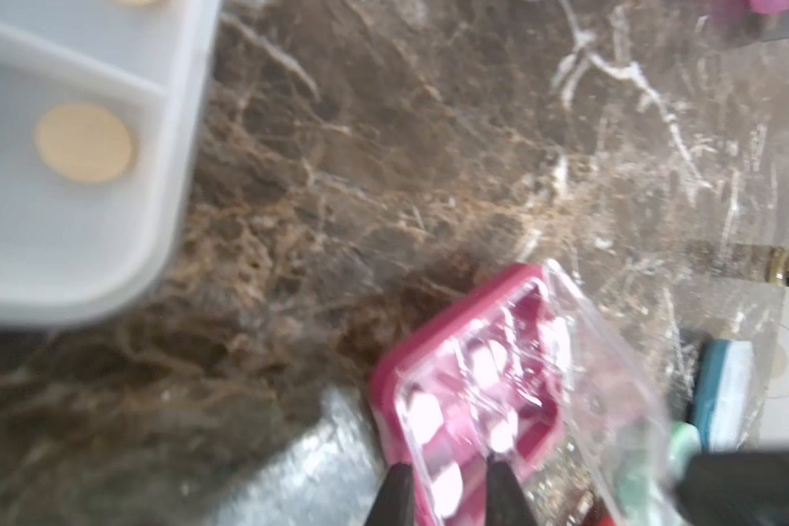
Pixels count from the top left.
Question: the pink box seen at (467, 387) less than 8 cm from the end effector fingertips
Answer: Yes.

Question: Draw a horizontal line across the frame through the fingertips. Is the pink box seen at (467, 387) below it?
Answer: No.

